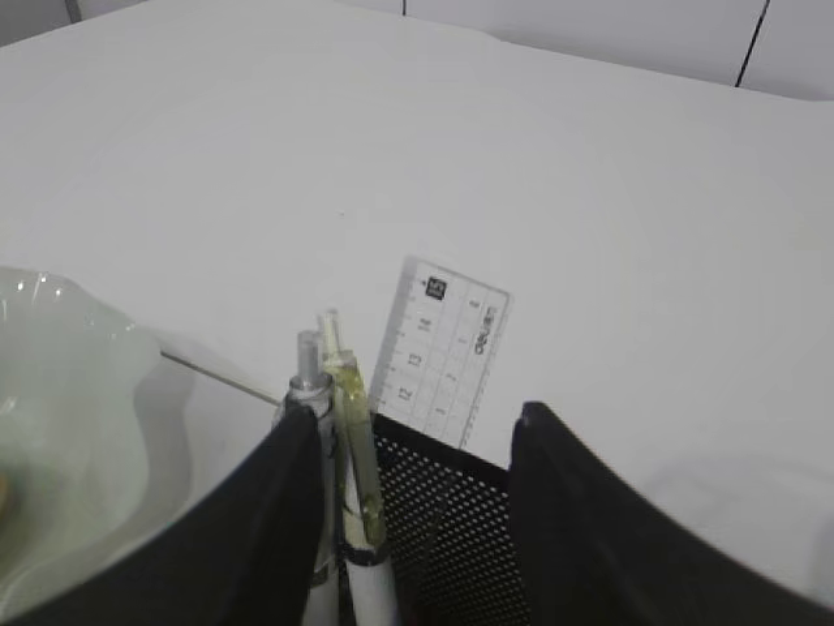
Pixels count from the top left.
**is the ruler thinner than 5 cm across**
yep

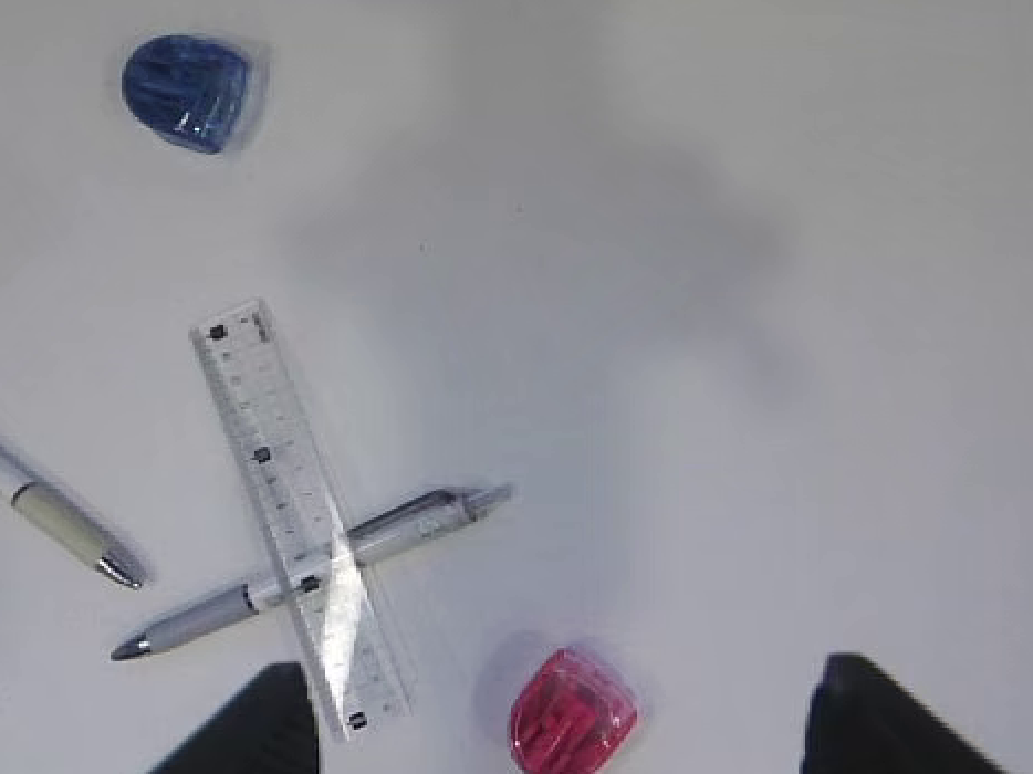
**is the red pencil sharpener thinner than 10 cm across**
yep

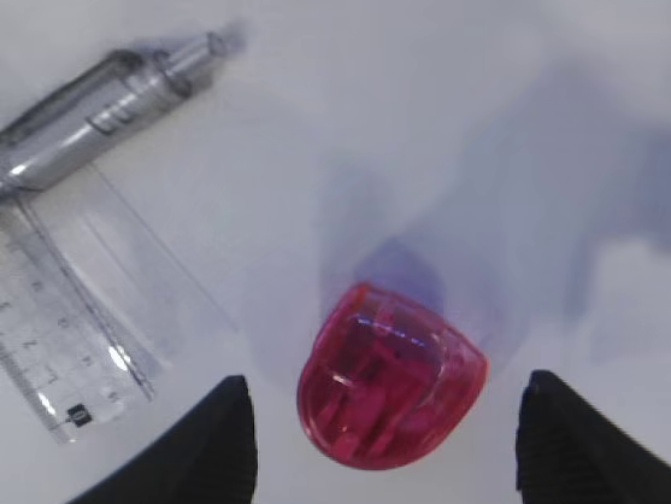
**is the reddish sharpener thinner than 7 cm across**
yep

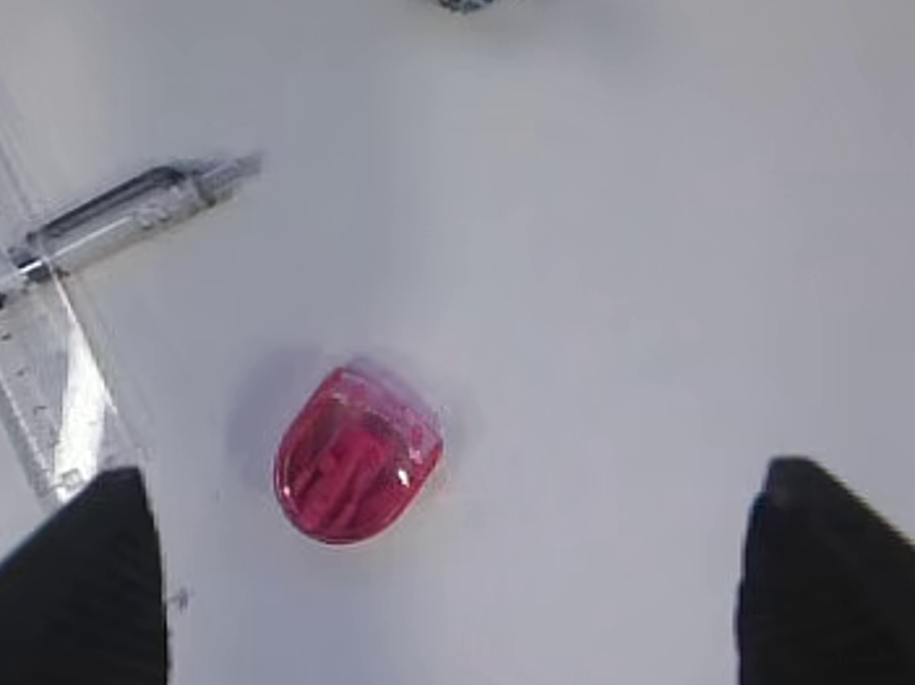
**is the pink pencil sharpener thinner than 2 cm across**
nope

